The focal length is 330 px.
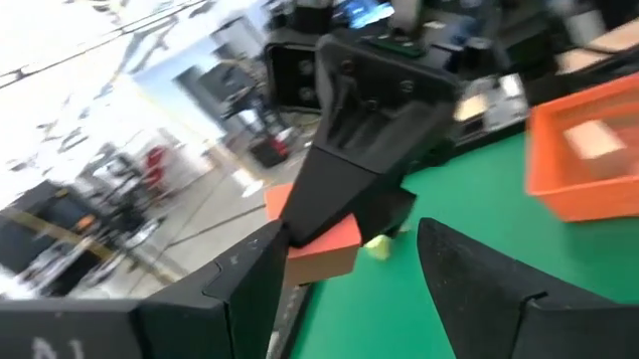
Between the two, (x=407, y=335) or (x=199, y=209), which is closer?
(x=407, y=335)

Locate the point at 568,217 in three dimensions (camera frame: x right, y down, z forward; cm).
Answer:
(22.7, 3.5, 29.3)

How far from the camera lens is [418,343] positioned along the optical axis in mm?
316

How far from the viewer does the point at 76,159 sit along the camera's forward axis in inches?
138.92

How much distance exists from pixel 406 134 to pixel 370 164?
0.051 feet

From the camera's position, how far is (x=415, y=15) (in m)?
0.119

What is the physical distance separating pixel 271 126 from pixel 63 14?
2.394m

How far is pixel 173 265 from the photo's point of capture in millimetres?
3620

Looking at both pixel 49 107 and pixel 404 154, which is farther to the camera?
pixel 49 107

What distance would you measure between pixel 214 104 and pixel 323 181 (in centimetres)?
425.0

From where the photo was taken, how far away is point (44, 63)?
3.291m

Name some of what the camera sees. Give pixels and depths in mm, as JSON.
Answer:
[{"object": "block", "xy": [321, 245], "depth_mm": 110}]

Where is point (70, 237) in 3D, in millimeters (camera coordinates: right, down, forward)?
(-2128, 499, 2769)

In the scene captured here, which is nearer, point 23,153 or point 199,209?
point 23,153

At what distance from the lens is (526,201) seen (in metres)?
0.352

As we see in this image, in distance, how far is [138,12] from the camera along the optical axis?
383.7cm

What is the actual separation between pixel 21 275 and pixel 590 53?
3.550 m

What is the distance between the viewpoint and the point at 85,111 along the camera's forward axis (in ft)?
11.835
